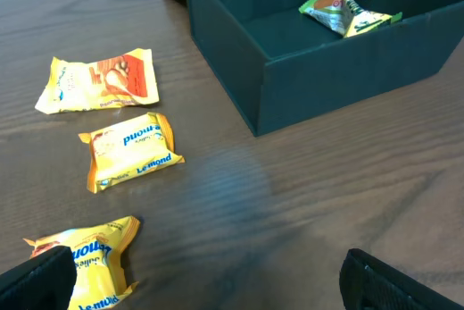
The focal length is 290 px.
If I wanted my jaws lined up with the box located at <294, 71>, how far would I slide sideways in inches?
right by 2.6

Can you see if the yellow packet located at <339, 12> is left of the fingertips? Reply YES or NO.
NO

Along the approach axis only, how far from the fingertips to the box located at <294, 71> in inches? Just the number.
5.8

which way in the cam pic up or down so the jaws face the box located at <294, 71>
up

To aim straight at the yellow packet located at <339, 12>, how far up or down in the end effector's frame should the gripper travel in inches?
up by 3.1

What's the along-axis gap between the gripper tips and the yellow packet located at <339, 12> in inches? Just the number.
11.8

